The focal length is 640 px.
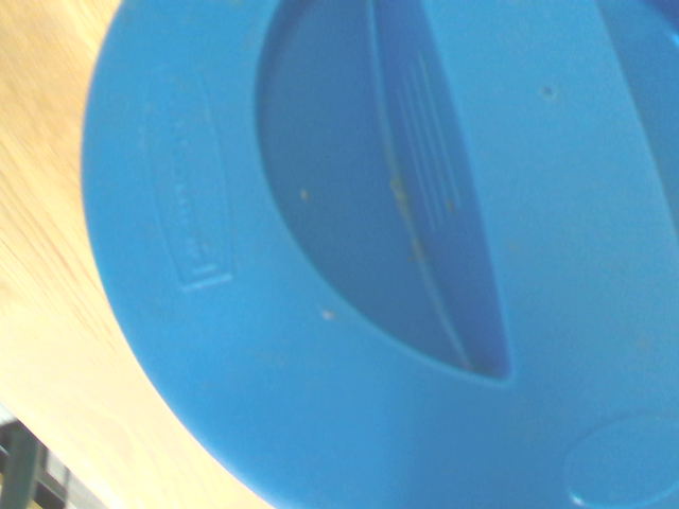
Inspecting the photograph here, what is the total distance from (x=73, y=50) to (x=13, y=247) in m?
0.111

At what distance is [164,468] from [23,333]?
0.488 feet

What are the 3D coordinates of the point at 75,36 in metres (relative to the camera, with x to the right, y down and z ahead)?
(-0.117, -0.094, 0.287)

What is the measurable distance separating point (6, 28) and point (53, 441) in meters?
0.266

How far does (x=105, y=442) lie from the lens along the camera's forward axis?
432 millimetres

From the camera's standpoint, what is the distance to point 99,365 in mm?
393

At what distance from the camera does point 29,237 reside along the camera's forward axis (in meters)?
0.334

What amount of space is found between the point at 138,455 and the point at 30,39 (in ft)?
0.928

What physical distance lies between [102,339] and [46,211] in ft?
0.299

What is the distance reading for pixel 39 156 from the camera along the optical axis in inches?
12.32

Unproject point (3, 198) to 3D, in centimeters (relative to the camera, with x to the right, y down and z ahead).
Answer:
(-16.6, -2.5, 32.0)

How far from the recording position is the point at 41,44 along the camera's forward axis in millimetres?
286

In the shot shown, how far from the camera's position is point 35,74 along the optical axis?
11.52 inches

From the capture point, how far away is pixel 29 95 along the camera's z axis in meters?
0.297

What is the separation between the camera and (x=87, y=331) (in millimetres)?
377

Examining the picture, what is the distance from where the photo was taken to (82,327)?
374 millimetres

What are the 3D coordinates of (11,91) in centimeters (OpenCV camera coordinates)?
(-14.9, -7.1, 29.4)
